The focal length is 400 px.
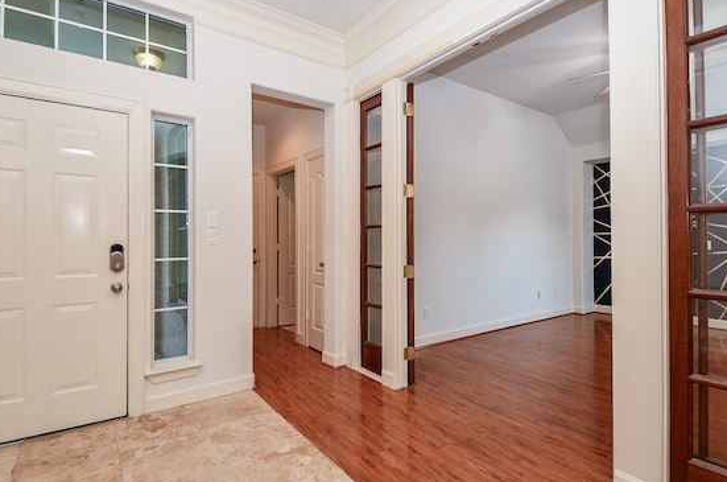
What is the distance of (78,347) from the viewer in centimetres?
256

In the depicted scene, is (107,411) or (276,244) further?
(276,244)

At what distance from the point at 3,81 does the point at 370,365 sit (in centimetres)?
324

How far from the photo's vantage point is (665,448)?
170 cm

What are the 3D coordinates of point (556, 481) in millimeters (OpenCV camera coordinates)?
(973, 1213, 2003)

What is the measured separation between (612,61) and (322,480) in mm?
2476

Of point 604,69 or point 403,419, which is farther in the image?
point 604,69

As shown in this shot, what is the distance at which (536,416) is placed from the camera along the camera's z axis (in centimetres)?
275

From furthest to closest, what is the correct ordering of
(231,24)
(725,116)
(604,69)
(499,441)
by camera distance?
(604,69) → (231,24) → (499,441) → (725,116)

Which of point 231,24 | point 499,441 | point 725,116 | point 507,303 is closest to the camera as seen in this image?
point 725,116

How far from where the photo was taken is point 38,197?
2.44 meters

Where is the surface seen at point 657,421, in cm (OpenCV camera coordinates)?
(127, 78, 171)

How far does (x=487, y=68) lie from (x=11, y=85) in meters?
4.19

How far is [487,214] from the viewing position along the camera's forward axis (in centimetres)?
527

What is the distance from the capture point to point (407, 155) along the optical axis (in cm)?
326

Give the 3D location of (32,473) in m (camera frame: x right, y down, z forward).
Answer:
(-1.73, 1.22, 2.06)

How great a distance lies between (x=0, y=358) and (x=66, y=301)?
444 millimetres

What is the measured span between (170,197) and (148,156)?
0.33m

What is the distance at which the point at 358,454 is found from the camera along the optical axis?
226 centimetres

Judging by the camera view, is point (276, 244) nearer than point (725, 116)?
No

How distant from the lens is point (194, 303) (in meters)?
2.99

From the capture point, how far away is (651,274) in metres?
1.73

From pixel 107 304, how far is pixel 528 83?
4.99m
